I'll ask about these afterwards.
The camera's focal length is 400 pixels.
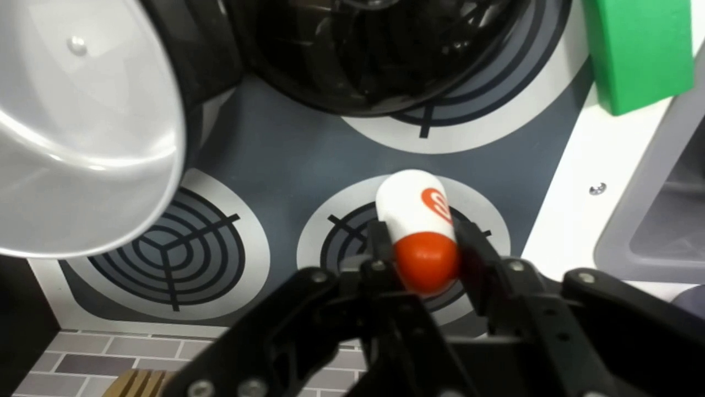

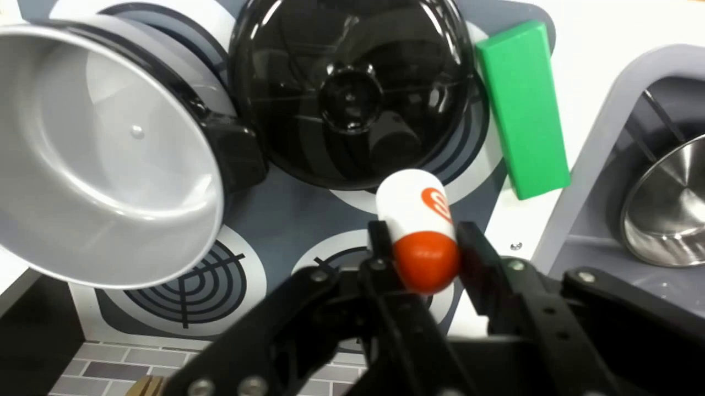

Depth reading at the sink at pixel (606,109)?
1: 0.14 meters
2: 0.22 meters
2
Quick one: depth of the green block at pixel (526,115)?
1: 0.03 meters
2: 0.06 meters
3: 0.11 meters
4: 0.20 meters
4
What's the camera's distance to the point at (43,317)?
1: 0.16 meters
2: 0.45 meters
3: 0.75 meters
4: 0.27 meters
4
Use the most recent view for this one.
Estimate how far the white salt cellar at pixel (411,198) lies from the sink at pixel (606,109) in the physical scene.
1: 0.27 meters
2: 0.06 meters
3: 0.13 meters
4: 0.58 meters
3
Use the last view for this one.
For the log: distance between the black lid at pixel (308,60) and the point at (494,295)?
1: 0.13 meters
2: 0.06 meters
1
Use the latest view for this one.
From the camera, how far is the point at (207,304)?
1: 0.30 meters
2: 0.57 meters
1
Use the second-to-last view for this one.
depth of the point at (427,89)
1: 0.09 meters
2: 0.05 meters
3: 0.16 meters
3
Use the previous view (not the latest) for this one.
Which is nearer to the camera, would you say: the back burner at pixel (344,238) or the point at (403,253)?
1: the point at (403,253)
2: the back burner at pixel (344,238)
1
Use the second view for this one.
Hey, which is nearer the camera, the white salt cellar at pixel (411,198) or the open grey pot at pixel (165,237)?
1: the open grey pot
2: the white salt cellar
2
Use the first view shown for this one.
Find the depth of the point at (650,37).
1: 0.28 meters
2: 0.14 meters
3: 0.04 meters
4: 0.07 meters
2
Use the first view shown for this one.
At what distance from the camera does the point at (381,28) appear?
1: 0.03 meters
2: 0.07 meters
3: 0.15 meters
3
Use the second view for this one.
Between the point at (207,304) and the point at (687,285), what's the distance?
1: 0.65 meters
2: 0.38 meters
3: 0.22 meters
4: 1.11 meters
2
